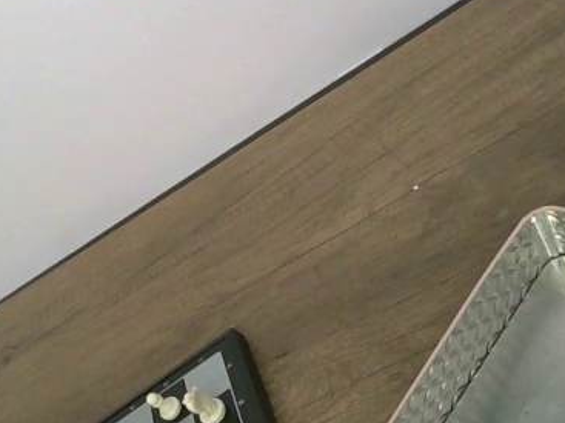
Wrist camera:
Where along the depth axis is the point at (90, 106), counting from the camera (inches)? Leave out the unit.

22.4

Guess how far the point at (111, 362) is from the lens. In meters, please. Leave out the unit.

0.492

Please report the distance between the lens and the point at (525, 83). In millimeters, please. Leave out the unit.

438

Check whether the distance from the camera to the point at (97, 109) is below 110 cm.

yep

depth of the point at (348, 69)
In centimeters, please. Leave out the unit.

59.9

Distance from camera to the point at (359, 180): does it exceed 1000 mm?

nope

